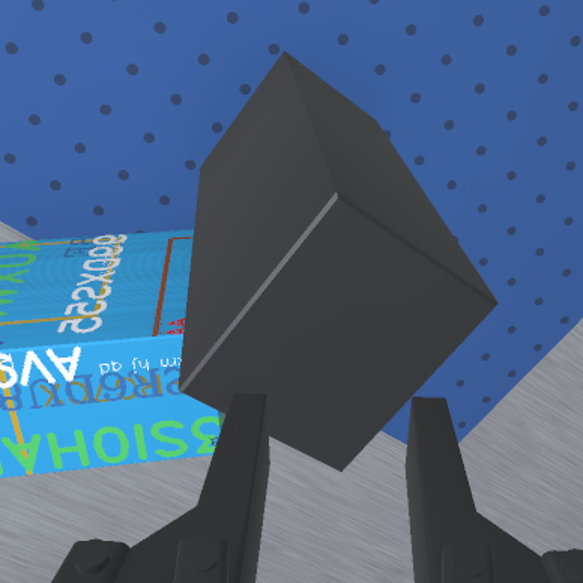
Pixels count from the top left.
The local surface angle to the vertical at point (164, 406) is 90°.
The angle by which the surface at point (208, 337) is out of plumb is 0°.
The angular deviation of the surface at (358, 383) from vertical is 90°.
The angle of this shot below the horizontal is 60°.
